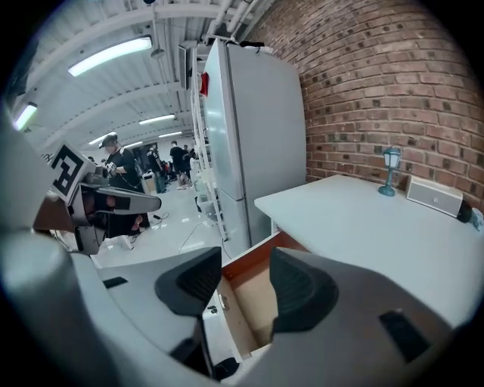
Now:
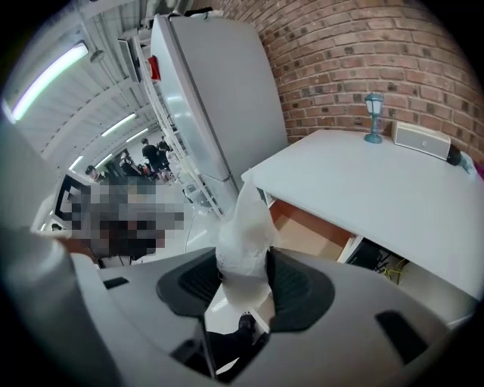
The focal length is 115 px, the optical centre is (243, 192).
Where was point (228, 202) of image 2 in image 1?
[235, 221]
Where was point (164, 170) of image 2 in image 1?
[184, 174]
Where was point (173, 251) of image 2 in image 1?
[168, 252]
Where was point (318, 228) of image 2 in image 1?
hidden
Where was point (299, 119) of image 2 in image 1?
[320, 161]
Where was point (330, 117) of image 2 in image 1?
[350, 165]
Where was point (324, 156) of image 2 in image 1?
[335, 200]
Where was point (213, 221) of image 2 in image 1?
[214, 235]
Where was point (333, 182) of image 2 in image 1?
[338, 226]
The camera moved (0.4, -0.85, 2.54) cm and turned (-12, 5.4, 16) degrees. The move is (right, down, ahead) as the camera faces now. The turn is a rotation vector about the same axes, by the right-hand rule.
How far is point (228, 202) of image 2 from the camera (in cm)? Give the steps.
Match in image 1: (235, 221)
Lens distortion: small
With the camera's turn undone = (235, 221) rotated by (12, -5.4, -16) degrees = (229, 199)
Parallax in y = 199 − 202 = -3 px, too small to triangulate
Depth ≈ 67.9 cm
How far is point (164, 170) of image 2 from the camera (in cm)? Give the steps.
Match in image 1: (184, 174)
Lens distortion: too large to triangulate
Depth ≈ 373.0 cm
